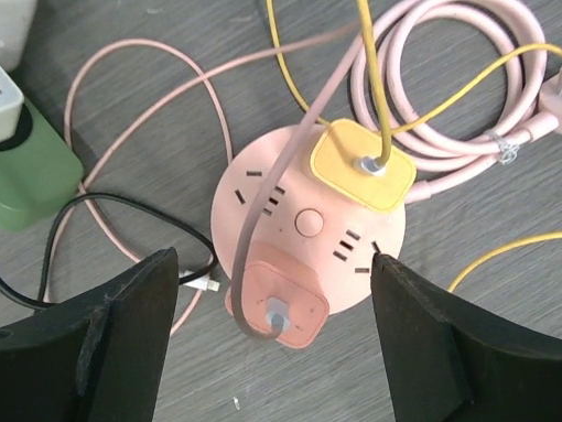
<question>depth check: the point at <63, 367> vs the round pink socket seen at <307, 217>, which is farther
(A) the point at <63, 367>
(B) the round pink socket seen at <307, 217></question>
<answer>B</answer>
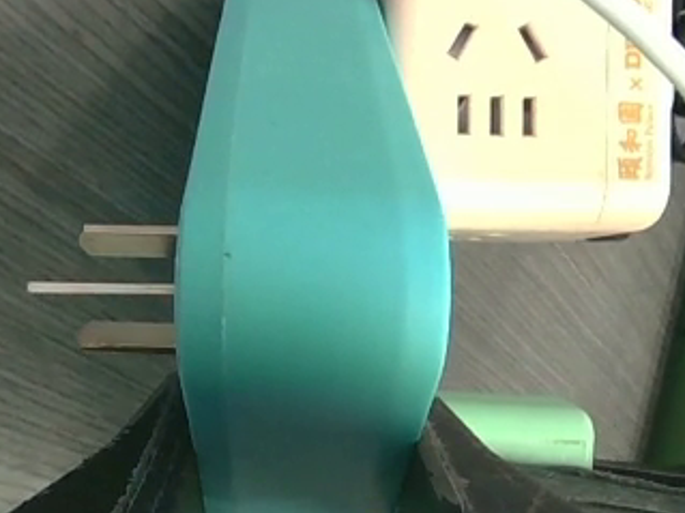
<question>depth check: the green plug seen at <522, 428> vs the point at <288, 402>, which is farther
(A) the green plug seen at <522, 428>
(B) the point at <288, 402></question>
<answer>A</answer>
